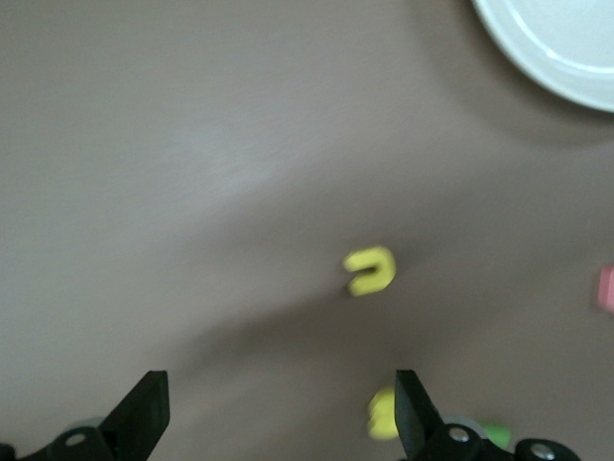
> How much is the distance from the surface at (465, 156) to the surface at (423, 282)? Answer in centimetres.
7.8 cm
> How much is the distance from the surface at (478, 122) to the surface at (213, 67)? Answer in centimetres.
15.3 cm
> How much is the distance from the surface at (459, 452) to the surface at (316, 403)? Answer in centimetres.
15.0 cm
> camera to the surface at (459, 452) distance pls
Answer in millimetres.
96 mm
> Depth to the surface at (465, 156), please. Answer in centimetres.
22.3 cm
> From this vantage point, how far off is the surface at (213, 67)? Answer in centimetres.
21.0 cm
